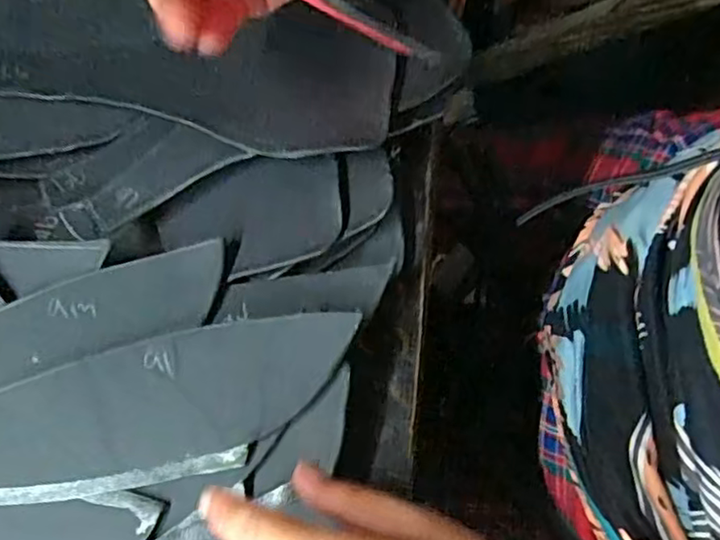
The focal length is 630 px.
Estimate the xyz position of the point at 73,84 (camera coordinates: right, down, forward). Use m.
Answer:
(-0.153, -0.095, 0.376)

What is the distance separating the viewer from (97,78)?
0.375 m

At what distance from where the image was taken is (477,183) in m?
0.548

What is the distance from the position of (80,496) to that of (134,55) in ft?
0.762

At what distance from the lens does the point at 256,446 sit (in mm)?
301

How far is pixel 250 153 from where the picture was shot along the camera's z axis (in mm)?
343

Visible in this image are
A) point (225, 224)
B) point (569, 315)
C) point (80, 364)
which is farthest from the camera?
point (569, 315)

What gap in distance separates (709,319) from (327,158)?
195 millimetres

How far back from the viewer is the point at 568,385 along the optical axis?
0.375m

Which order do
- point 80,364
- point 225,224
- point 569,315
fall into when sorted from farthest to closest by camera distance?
point 569,315 > point 225,224 > point 80,364

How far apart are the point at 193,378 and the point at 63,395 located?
6.3cm

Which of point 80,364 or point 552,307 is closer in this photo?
point 80,364

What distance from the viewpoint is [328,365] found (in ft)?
1.009

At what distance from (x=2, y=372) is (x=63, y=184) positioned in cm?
10.8

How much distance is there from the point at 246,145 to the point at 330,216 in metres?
0.056

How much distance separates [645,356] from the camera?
32.8 cm

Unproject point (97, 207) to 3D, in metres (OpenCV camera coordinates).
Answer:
(-0.136, -0.029, 0.352)

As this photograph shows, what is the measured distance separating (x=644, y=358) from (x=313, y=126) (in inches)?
8.32

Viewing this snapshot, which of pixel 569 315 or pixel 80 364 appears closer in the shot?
pixel 80 364

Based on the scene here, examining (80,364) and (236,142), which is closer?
(80,364)

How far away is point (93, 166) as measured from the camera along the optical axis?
365mm

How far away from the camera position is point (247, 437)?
0.989 ft

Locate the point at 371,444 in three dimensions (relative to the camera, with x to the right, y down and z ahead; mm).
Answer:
(7, 94, 324)
